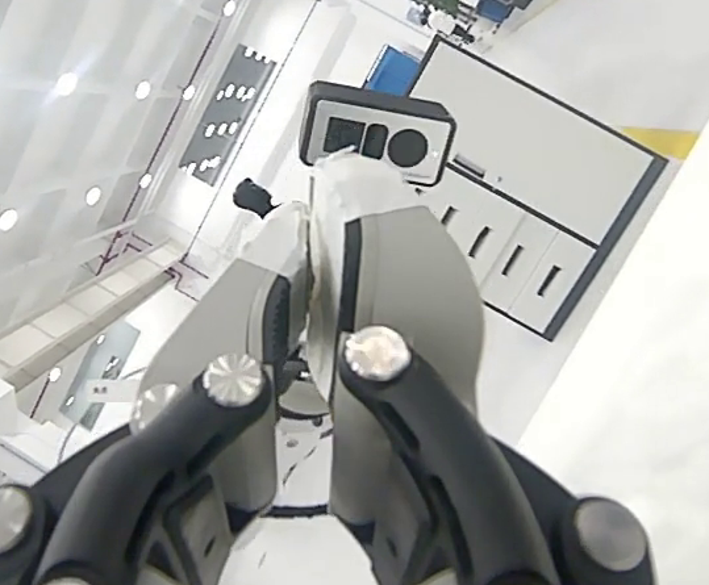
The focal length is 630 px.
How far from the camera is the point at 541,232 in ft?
7.36

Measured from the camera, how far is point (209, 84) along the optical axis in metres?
7.26

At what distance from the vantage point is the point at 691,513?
36.6cm

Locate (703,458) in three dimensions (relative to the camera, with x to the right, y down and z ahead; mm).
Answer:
(189, 88, 376)

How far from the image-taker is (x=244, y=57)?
23.658 ft

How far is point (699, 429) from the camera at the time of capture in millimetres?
389

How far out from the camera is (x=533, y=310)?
7.732 feet

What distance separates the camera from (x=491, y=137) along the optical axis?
2144mm

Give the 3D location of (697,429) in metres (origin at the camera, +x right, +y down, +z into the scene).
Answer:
(0.195, 0.076, 0.391)

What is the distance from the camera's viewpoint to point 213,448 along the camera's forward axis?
90 millimetres

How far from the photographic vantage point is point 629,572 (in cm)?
8.4

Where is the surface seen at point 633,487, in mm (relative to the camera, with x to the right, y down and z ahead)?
(170, 116, 420)
